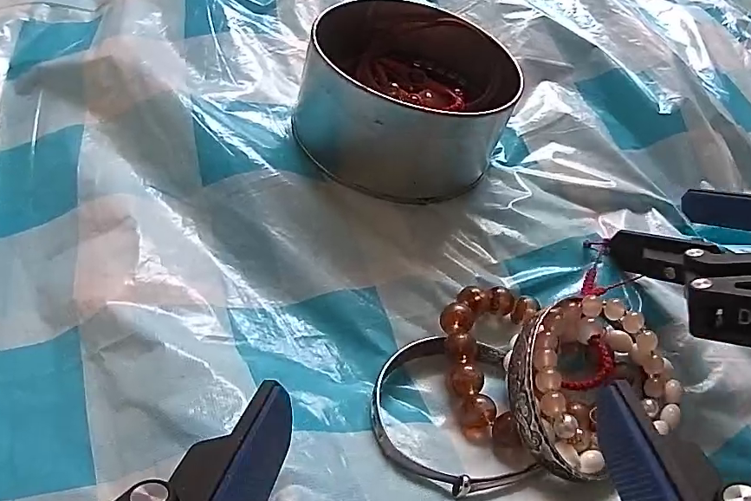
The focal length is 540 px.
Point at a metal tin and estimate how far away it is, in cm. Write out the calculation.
Pixel: (393, 151)
Endpoints: (306, 65), (499, 137)
Apparent size = √((499 − 306)² + (137 − 65)²) = 206 px
Physical size ≈ 8.6 cm
Depth = focal length × physical size / apparent size = 540 × 8.6 / 206 = 22.5 cm
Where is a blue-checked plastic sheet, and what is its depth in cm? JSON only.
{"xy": [42, 225], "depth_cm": 16.8}
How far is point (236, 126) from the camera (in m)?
0.22
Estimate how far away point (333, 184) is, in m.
0.22
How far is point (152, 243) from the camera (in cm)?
17.2
